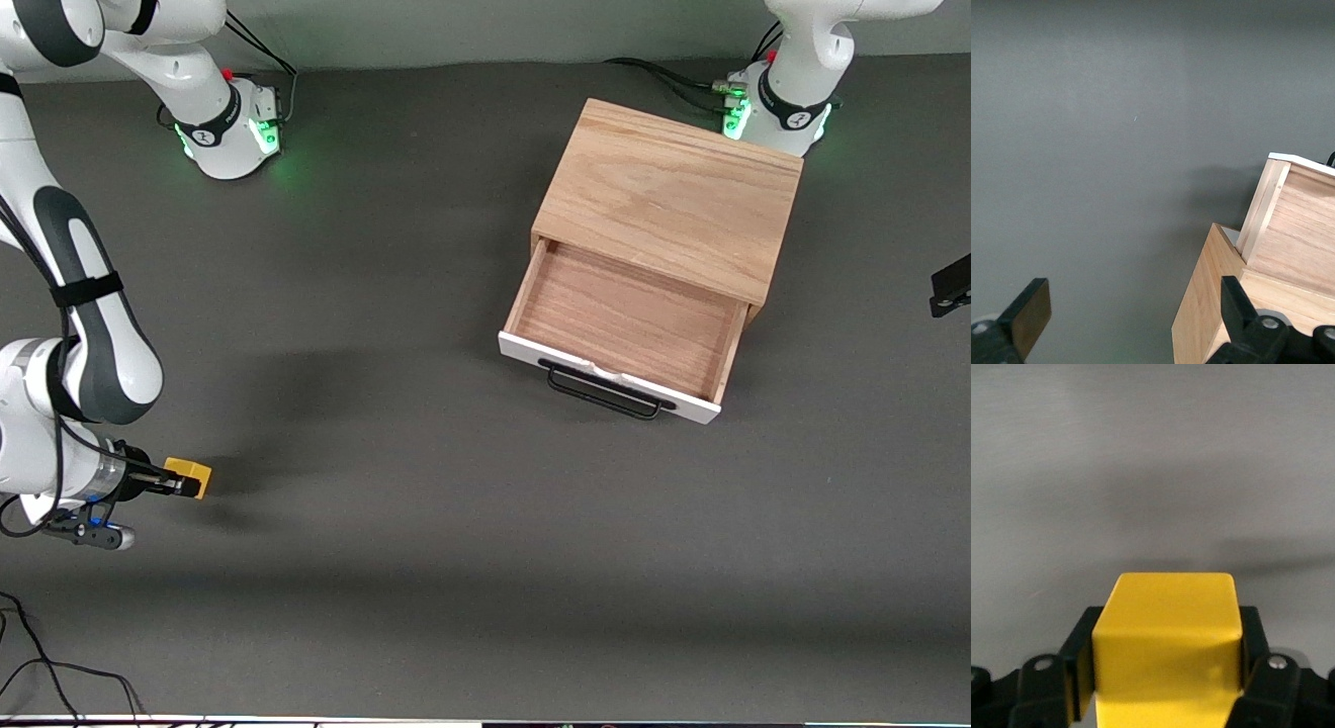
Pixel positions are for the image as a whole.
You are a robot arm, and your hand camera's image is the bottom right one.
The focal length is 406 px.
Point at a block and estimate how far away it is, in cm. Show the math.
Location: (1166, 641)
Edge pixels: (1093, 655), (1240, 655)
Size in pixels = 1240 - 1093 = 147 px
Physical size ~ 4.7 cm
Distance = focal length * physical size / size in pixels = 406 * 4.7 / 147 = 13.0 cm
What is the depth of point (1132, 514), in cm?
22.7
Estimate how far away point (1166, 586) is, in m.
0.158
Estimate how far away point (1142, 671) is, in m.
0.130
